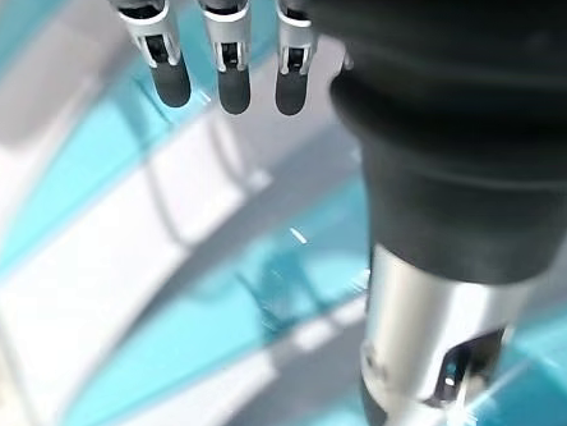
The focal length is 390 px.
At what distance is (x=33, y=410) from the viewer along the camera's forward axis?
8.74 inches

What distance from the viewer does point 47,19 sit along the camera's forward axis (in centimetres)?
22.8

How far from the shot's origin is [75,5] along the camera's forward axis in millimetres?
218

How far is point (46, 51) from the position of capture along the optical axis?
0.227m

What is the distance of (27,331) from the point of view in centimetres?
22.6
